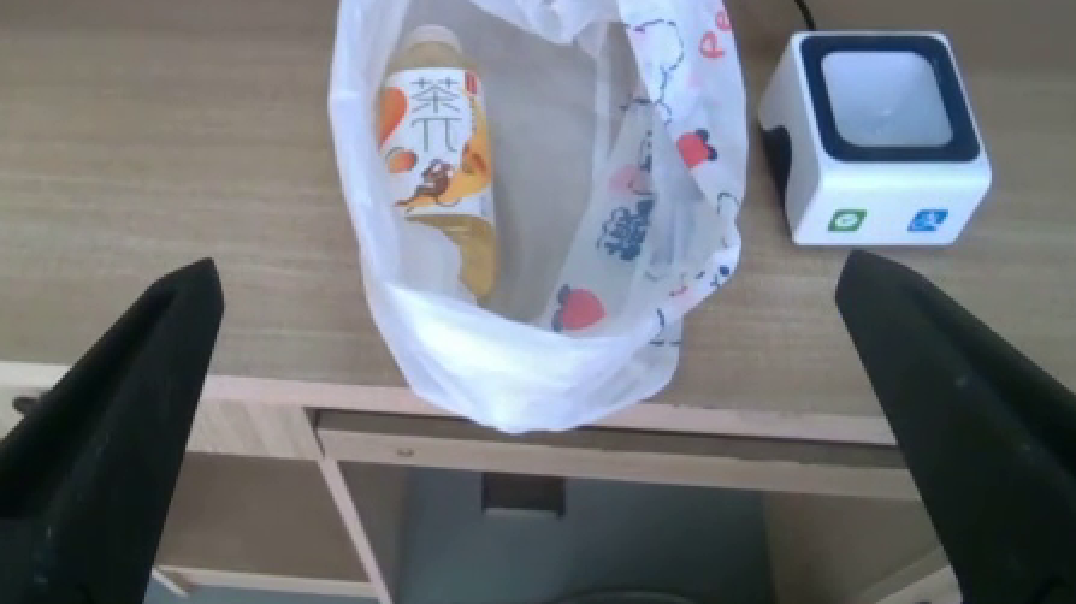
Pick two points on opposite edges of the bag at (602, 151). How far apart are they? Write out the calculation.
Real span ~ 20.9 cm
Edges: (338, 151), (745, 151)
Span in pixels = 745 - 338 = 407 px
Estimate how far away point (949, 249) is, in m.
0.465
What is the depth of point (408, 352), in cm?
34.7
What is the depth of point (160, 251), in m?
0.458
